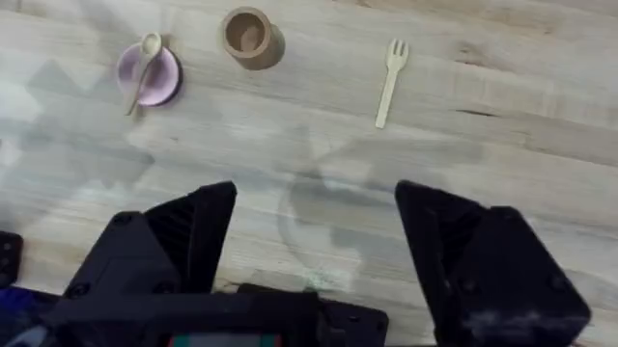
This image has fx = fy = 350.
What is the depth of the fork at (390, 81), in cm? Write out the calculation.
Real size ≈ 11.4 cm
Edge pixels: (379, 128), (401, 39)
Apparent size = √((401 − 379)² + (128 − 39)²) = 92 px
Depth = focal length × real size / apparent size = 350 × 11.4 / 92 = 43.4 cm
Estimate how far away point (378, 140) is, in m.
0.45
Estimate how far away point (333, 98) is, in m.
0.45
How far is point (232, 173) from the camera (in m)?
0.46
